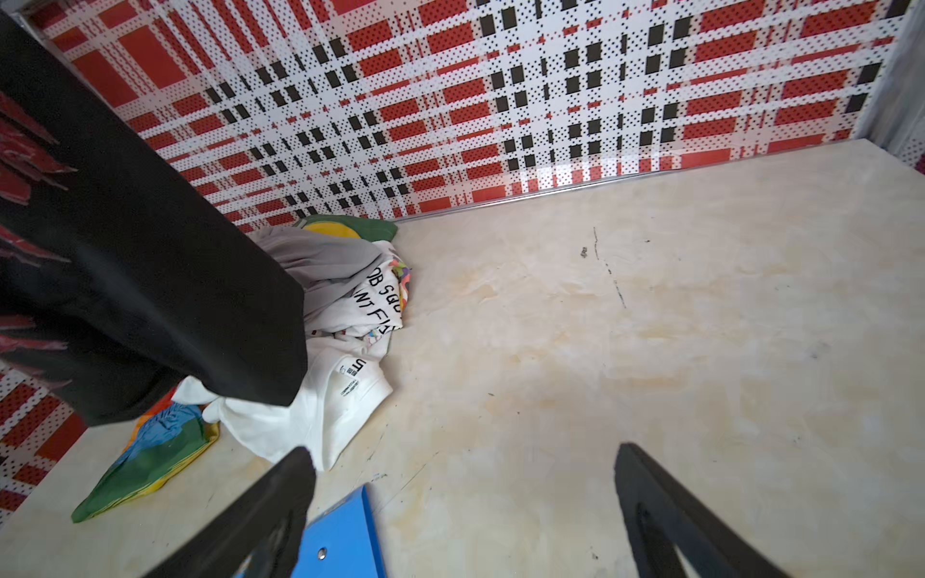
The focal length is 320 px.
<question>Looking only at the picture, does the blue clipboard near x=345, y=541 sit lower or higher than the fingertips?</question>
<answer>lower</answer>
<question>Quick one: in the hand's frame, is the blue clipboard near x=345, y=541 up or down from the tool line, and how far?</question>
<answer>21.5 cm down</answer>
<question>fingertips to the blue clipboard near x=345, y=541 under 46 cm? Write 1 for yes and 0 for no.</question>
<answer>1</answer>
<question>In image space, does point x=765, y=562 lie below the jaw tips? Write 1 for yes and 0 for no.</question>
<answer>1</answer>
